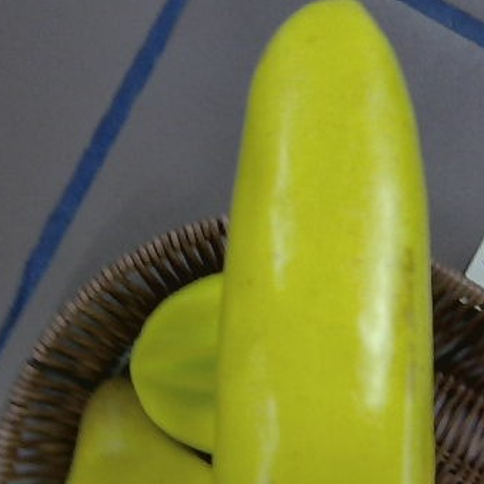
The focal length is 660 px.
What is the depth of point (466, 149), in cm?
30.5
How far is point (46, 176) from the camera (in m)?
0.302
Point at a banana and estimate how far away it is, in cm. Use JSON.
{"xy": [324, 457], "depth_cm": 11.3}
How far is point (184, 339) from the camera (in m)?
0.244
